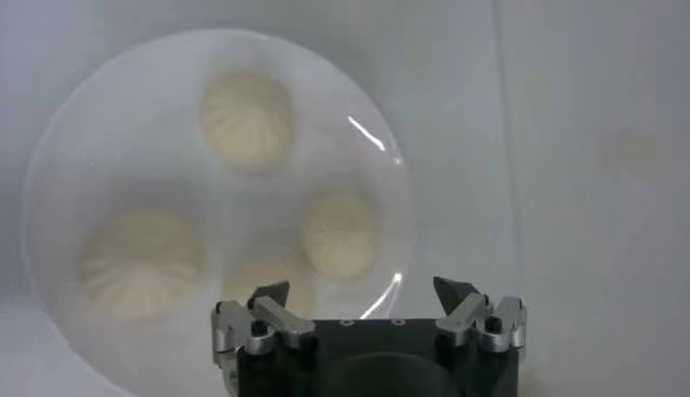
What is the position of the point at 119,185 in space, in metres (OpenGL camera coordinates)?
(-0.176, 0.015, -0.272)

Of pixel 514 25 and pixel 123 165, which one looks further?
pixel 514 25

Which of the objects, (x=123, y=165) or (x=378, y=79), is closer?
(x=123, y=165)

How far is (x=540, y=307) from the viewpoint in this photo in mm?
468

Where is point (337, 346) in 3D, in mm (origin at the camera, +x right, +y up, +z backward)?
(-4, -60, -149)

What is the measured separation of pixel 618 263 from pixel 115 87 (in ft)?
2.23

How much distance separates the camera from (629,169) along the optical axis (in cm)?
57.5

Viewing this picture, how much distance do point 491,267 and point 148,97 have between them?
1.324 ft

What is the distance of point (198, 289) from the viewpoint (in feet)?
0.96

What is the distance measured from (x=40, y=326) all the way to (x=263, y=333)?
212 millimetres

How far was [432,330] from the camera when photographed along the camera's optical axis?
159 mm

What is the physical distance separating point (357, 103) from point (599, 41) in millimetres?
483

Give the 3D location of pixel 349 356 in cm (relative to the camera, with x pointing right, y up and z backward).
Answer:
(0.1, -6.1, -14.3)

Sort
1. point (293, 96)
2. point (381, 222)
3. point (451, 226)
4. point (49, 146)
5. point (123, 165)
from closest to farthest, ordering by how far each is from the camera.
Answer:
point (49, 146), point (123, 165), point (293, 96), point (381, 222), point (451, 226)

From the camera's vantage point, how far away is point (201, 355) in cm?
28.9

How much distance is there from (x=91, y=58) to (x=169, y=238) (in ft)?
0.51

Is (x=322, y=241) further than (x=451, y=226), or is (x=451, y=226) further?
(x=451, y=226)

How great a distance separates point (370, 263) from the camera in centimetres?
36.0

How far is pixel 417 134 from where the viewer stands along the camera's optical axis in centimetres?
40.5

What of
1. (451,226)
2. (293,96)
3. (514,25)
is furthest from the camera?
(514,25)

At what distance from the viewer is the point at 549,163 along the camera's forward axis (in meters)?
0.50

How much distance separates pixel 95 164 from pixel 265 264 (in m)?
0.15

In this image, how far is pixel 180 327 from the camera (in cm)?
28.4
